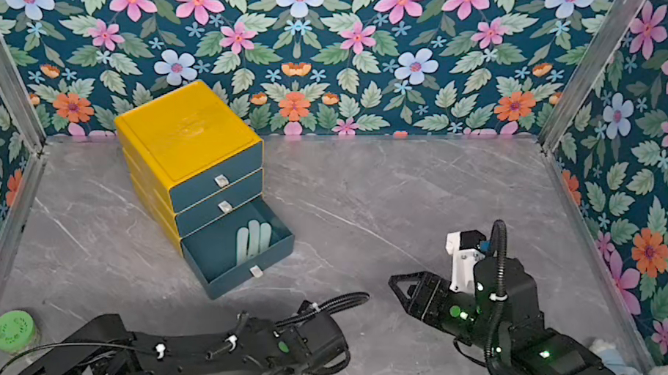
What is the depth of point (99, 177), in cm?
116.2
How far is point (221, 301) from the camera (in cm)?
97.2
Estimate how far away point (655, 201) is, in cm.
94.4
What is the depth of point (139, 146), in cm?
91.2
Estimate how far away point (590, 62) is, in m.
1.077
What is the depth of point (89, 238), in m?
1.056
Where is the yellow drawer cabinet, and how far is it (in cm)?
(176, 135), 93.8 cm
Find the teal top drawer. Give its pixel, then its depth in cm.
(215, 179), 90.5 cm
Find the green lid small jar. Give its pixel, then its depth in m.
(15, 331), 0.885 m
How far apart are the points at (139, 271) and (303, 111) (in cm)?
49.8
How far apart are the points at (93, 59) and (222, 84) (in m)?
0.268
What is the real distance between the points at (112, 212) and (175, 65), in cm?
33.0
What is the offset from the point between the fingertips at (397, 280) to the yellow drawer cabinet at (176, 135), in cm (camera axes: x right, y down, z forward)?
-35.9, -23.3, 11.4
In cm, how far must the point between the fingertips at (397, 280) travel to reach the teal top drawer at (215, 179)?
33.7
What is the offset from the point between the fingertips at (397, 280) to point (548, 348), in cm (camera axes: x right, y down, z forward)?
11.4, 3.9, -22.1
